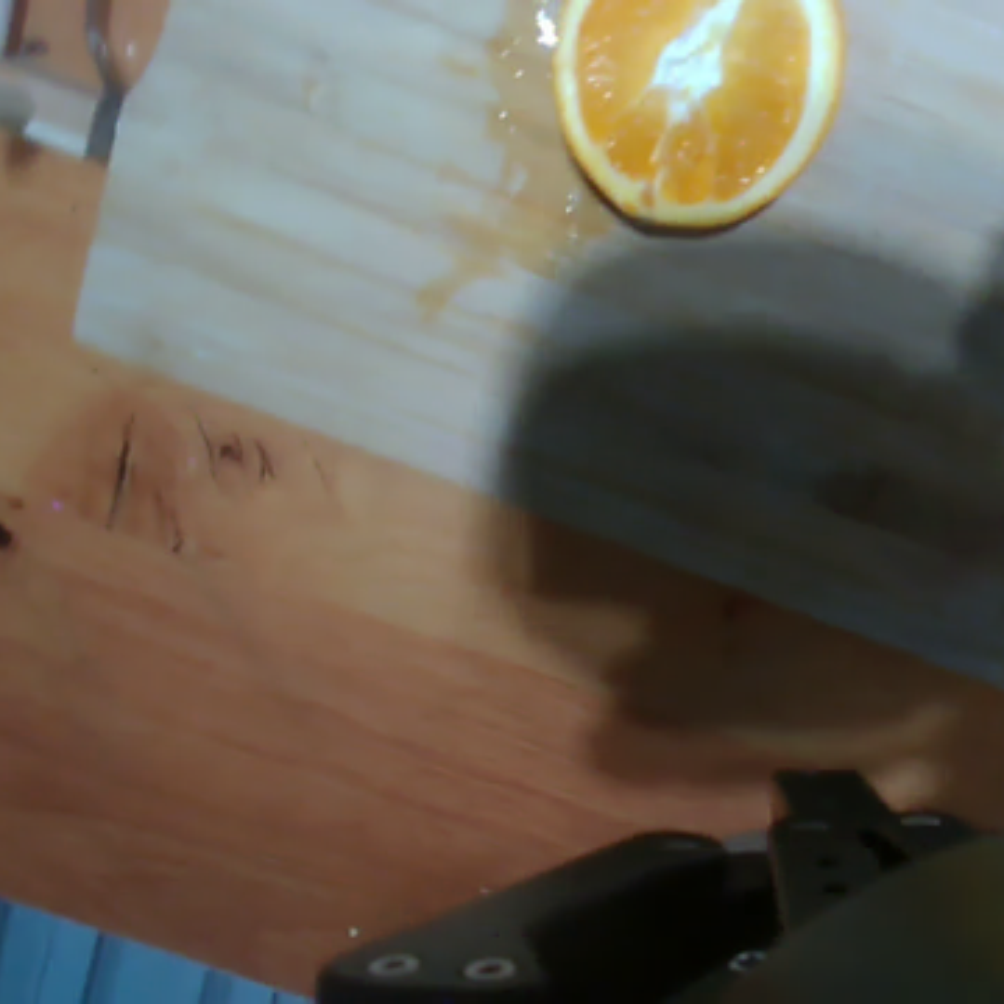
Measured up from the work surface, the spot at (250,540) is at 0.0 inches.
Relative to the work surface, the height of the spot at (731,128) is 2.0 inches.
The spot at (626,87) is 2.2 inches above the work surface.
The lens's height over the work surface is 15.8 inches.
